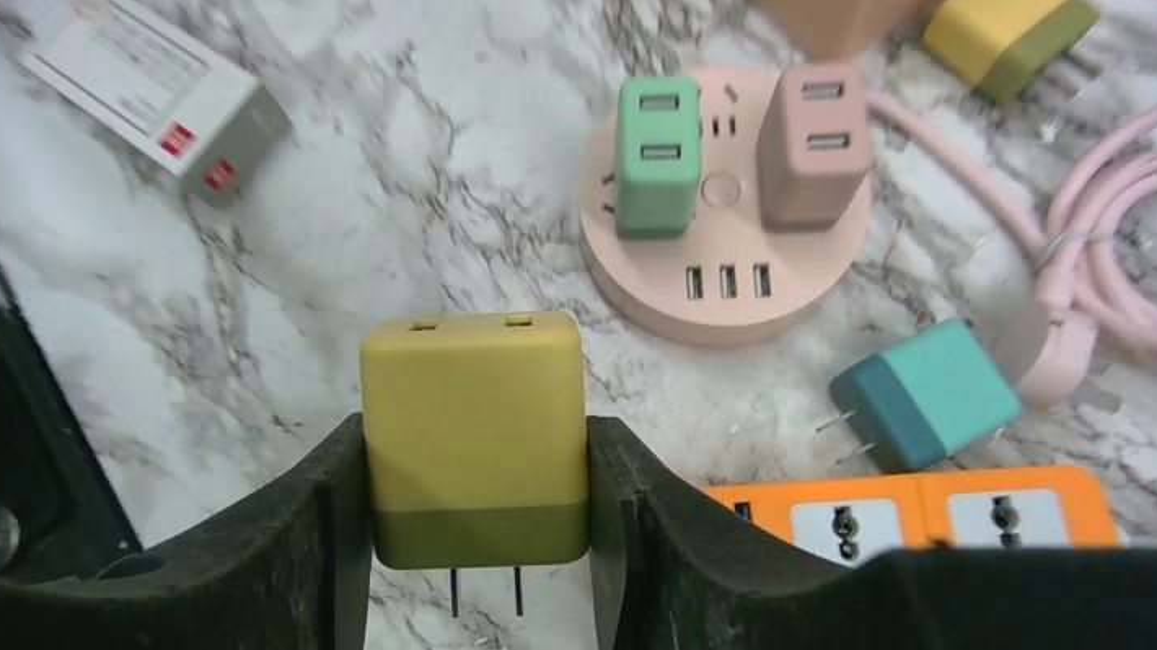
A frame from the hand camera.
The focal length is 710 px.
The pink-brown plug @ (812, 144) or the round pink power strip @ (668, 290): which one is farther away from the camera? It's the round pink power strip.
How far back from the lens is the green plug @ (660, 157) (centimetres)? 22.3 centimetres or so.
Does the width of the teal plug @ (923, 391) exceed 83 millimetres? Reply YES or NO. NO.
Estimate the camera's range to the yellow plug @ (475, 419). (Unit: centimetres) Approximately 12.1 centimetres.
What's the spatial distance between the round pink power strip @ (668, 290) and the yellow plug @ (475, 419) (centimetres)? I get 15.3 centimetres.
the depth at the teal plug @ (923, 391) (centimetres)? The teal plug @ (923, 391) sits about 24.0 centimetres away.
